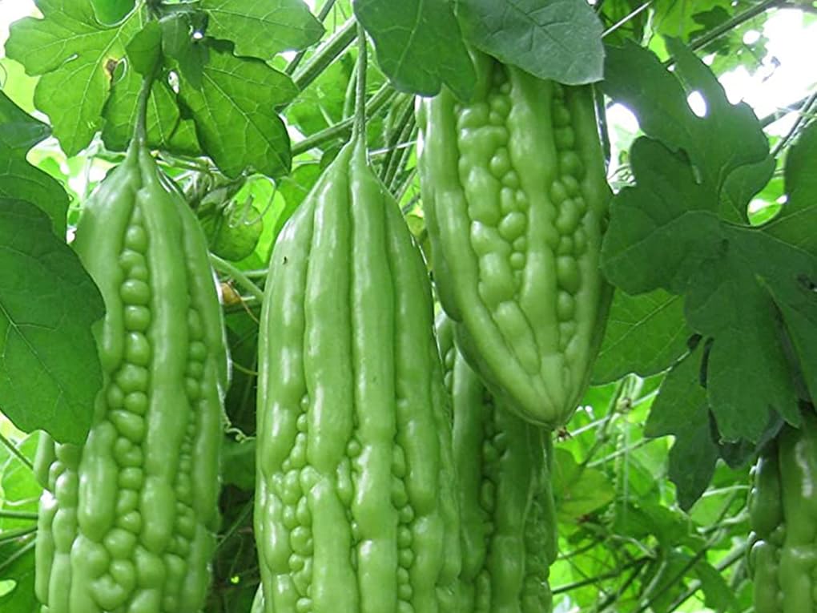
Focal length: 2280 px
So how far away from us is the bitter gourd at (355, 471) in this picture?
approx. 79.1 cm
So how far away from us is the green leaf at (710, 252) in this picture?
approx. 86.6 cm
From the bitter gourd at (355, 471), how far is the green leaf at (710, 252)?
approx. 18.1 cm
